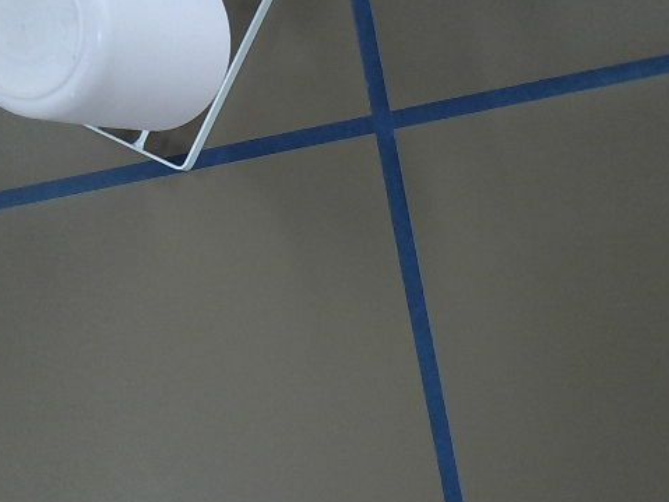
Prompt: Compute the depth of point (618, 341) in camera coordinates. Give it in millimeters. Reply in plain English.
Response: The depth of point (618, 341) is 360 mm.

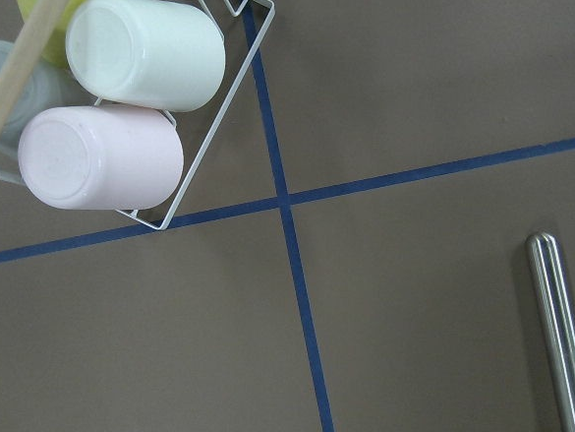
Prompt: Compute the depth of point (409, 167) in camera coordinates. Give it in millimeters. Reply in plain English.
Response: The depth of point (409, 167) is 407 mm.

